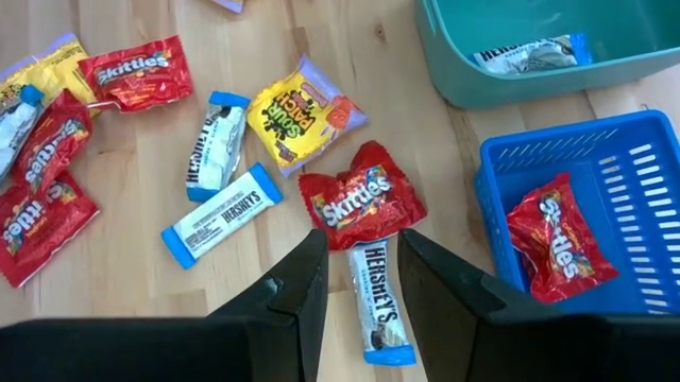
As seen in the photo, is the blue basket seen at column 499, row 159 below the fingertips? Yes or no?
No.
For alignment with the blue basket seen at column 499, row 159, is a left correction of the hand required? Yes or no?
No
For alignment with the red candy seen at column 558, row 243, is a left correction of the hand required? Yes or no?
No
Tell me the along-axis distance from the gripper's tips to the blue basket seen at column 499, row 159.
Roughly 12.7 centimeters.
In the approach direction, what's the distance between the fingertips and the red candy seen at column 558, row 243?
Roughly 11.2 centimeters ahead of the tips.
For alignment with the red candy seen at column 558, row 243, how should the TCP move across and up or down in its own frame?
You'd move 14.0 centimeters right and 6.1 centimeters down.
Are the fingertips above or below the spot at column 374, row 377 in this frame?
The fingertips appear above the spot at column 374, row 377 in the frame.
